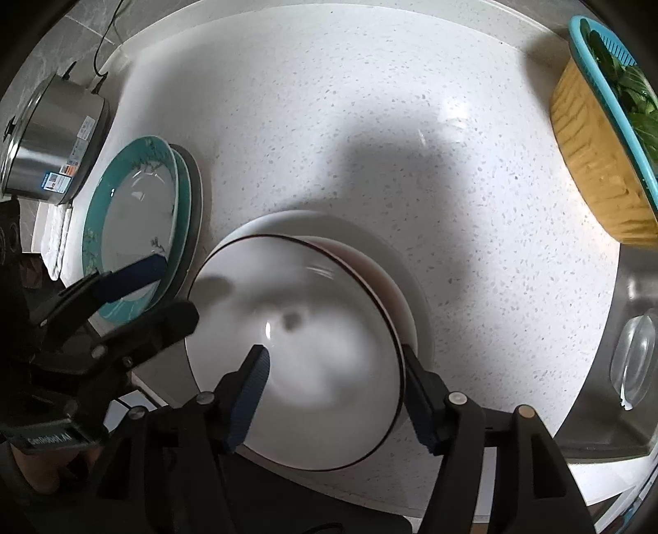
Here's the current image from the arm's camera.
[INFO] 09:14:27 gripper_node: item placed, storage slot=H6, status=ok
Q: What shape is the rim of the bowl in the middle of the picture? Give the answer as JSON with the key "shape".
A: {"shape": "round"}
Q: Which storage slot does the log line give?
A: The log line gives storage slot H6.
Q: Need depth of the speckled bench at (x=329, y=123) from the camera. In inches, please.
A: 7.8
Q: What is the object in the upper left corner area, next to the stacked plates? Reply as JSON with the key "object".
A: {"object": "metal cooking pot"}
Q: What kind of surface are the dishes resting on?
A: A white speckled countertop
Q: How far off is the point at (x=507, y=202) from whoever took this picture? In inches, please.
A: 6.7
